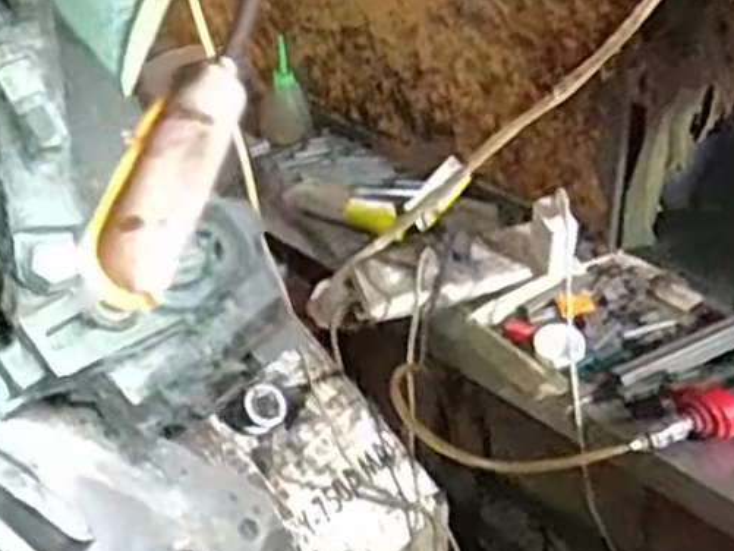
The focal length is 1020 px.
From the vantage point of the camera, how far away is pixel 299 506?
1016 mm

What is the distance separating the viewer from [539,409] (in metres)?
0.963

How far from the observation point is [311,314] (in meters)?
1.087

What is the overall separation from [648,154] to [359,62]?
0.362m

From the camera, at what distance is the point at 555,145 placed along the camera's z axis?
1.061 m

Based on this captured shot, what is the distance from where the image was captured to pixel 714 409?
87.6 centimetres

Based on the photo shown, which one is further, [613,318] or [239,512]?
[613,318]

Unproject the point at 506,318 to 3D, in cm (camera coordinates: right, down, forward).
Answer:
(13.7, 4.3, 102.0)

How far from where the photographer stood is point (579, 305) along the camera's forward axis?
1.028m

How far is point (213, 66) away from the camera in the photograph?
297 millimetres

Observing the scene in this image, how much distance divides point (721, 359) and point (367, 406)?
13.73 inches

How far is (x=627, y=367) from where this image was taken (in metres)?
0.967

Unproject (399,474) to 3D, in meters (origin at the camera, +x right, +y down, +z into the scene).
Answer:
(0.033, 0.206, 1.055)

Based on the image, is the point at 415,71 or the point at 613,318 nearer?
the point at 613,318

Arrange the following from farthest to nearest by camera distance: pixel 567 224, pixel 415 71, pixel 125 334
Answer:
pixel 415 71 > pixel 567 224 > pixel 125 334

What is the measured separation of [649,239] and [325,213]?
357mm

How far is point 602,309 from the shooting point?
1.032 m

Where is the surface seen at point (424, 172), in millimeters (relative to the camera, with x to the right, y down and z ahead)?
(67, -123, 1228)

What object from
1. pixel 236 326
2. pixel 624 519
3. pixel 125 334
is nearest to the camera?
pixel 125 334

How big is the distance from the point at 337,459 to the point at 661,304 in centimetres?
35.9

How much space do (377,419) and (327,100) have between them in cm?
43.3

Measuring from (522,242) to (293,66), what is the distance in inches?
15.83

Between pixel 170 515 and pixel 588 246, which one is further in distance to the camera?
pixel 588 246
